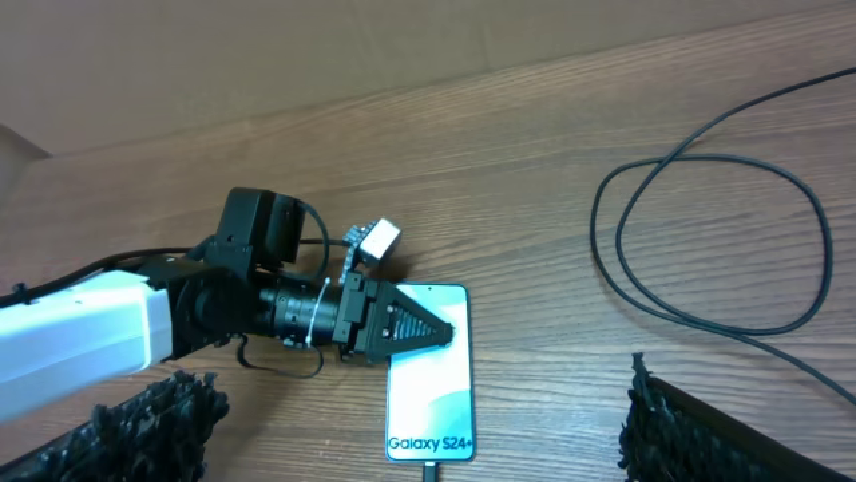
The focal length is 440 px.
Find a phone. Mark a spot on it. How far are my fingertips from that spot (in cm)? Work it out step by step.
Where the fingertips would meet: at (423, 398), depth ≈ 9.5 cm
Phone: at (430, 382), depth ≈ 39.6 cm
Forward = object depth - fingertip depth = 39.6 - 9.5 = 30.1 cm
Right of the fingertips ≈ 0.5 cm
Down from the fingertips ≈ 9.5 cm
Total distance = √(forward² + right² + down²) = √(30.1² + 0.5² + 9.5²) = 31.6 cm
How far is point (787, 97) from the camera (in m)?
0.445
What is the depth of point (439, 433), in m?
0.373
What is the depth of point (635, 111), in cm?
48.9
